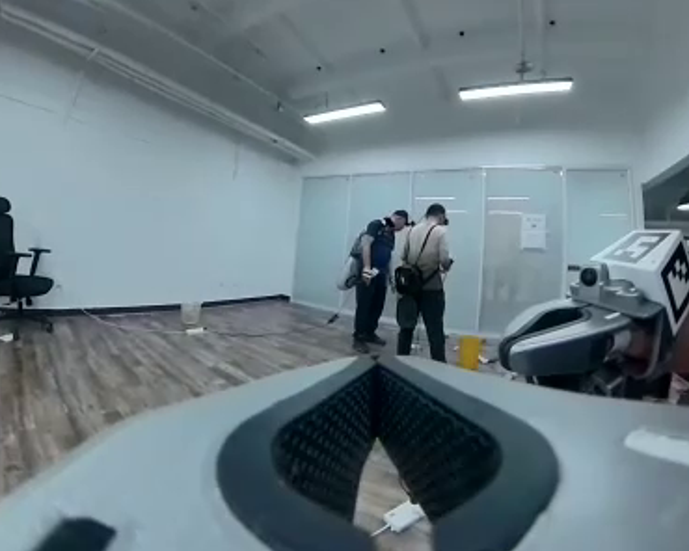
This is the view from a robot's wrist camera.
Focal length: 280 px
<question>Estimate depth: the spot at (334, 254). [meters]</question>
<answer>4.754 meters</answer>
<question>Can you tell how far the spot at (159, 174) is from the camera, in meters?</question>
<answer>3.131 meters</answer>
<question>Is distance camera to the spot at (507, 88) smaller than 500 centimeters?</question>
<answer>yes</answer>
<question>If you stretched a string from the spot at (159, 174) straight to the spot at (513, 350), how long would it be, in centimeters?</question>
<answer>406.4 centimeters</answer>
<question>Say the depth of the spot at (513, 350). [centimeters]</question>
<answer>20.0 centimeters</answer>
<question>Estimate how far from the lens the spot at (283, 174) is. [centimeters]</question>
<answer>490.5 centimeters</answer>
